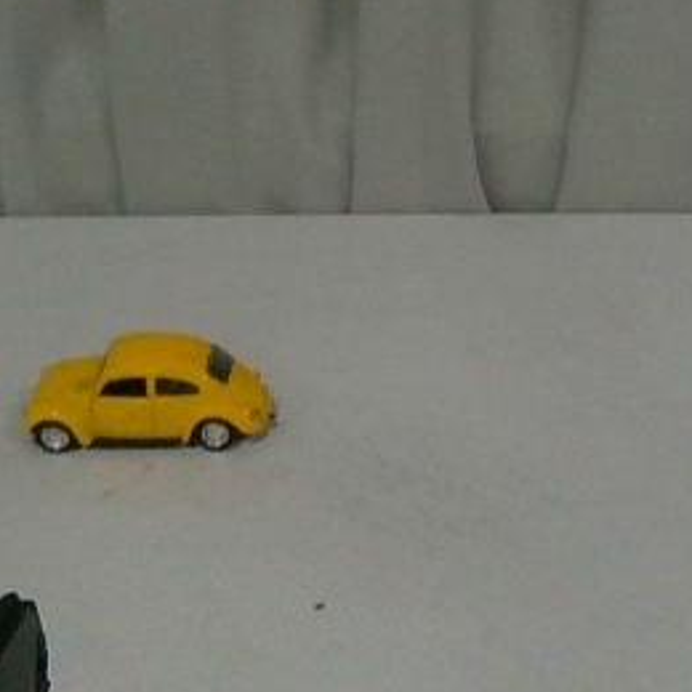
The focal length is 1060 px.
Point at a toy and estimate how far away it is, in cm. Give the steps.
Location: (163, 389)
Opposite edges: (33, 392), (270, 392)
Apparent size = 270 - 33 = 237 px
True size ~ 10.9 cm
Depth = focal length * true size / apparent size = 1060 * 10.9 / 237 = 48.8 cm
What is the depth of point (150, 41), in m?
0.63
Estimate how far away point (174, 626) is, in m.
0.45
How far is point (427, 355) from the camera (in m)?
0.63
